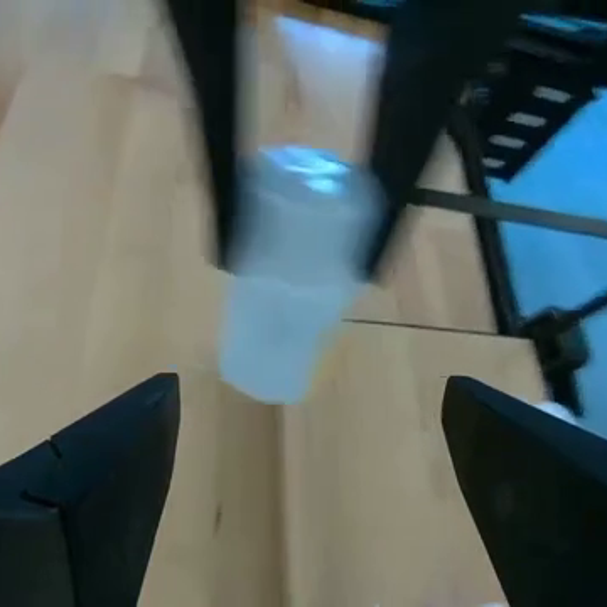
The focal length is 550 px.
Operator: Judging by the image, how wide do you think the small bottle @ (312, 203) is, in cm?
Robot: 3
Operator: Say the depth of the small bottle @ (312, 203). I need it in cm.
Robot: 12
